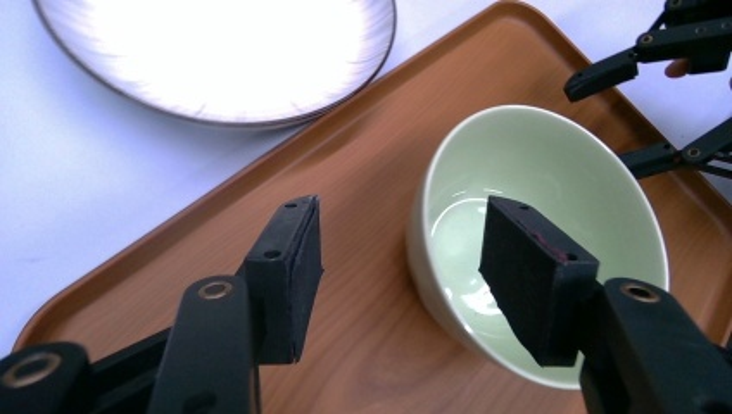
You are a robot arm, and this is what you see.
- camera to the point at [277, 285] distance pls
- 7.4 cm, roughly.
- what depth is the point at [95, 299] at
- Close to 18.1 cm.
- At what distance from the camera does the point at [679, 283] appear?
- The point at [679, 283] sits about 31.1 cm away.
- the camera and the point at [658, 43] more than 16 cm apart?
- Yes.
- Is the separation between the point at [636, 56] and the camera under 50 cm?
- Yes.
